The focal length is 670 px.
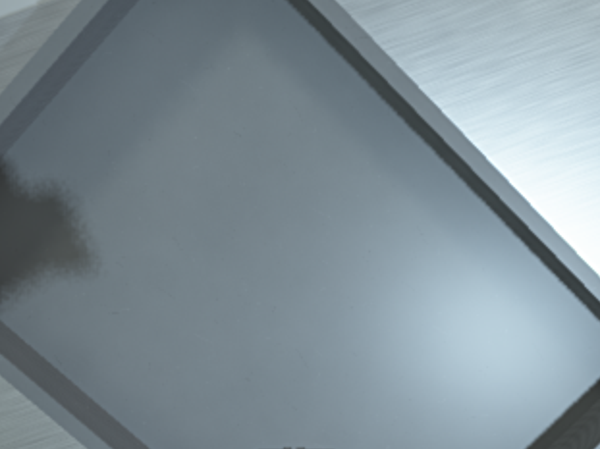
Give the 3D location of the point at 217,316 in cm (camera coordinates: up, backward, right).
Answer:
(-3.9, -27.5, -3.5)

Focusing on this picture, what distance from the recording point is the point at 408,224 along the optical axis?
0.907 feet

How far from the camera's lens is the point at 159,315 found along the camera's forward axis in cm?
27.5

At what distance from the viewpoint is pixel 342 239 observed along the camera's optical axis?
0.276 metres

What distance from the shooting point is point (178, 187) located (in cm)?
27.3

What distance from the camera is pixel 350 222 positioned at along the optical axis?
0.905 feet

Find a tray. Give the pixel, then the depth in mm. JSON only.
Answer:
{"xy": [272, 263], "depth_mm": 275}

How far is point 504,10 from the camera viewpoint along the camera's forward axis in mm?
278

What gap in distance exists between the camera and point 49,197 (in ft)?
0.891

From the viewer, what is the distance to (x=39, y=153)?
0.271 metres
